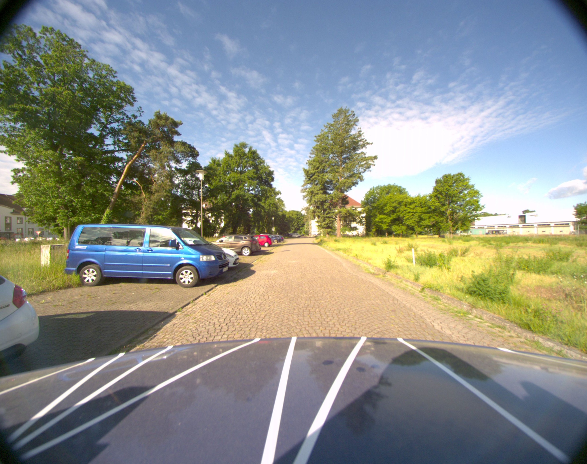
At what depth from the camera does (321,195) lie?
152 feet

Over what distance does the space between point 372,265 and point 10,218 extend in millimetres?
115640

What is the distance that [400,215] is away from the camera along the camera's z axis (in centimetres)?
4709

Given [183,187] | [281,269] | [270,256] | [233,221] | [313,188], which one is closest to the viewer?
[281,269]

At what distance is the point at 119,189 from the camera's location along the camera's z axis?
28.4m

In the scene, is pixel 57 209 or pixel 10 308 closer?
pixel 10 308

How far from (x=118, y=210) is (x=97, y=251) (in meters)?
31.1

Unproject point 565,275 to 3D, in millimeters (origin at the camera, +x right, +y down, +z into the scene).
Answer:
(8288, 1268, 6311)

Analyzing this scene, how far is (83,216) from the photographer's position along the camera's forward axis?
92.4 feet

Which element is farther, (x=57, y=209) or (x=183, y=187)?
(x=183, y=187)

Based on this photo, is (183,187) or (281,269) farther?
(183,187)

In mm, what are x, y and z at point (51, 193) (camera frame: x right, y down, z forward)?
(-30756, -5173, 26021)

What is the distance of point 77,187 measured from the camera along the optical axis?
2854 cm

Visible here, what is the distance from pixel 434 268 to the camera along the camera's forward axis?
743 centimetres

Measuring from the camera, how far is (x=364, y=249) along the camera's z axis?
751 inches

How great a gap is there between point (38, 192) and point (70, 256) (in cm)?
3176

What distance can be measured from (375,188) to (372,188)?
3.51 feet

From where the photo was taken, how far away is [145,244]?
633cm

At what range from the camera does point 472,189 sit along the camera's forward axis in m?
34.4

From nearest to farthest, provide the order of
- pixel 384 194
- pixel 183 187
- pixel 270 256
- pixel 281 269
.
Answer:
pixel 281 269
pixel 270 256
pixel 183 187
pixel 384 194

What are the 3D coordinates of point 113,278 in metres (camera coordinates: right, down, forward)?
(-5.48, 1.34, 6.23)

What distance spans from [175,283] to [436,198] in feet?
133

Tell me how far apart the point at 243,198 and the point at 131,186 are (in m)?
23.0
